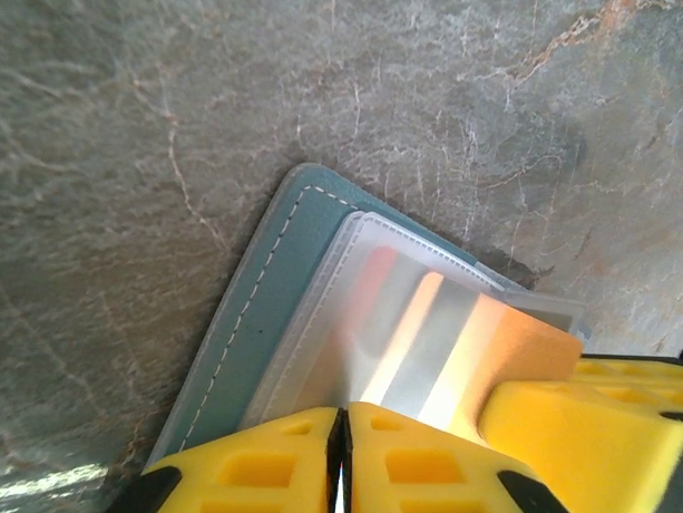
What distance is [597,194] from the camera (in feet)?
0.449

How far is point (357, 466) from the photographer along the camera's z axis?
0.064m

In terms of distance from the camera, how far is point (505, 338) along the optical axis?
111 mm

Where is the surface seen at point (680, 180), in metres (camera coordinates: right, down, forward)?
(0.131, -0.030, 0.172)

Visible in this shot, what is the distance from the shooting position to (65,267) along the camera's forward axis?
5.6cm

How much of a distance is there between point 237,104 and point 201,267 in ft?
0.083

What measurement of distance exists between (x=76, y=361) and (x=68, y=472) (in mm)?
22

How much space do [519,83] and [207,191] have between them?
7.0 cm

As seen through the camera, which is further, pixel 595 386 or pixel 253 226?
pixel 595 386

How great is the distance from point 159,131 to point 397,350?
6.4 centimetres

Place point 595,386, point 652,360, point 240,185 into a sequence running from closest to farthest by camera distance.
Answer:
point 240,185 → point 595,386 → point 652,360

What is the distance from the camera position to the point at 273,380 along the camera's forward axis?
0.080 metres

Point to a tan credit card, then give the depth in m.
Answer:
(525, 350), 0.115 m

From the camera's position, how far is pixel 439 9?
2.91 inches

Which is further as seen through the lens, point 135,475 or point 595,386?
point 595,386

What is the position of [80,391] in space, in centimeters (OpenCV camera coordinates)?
(-4.0, 2.1, 6.5)

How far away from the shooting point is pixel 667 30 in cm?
12.0

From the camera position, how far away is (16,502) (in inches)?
2.60
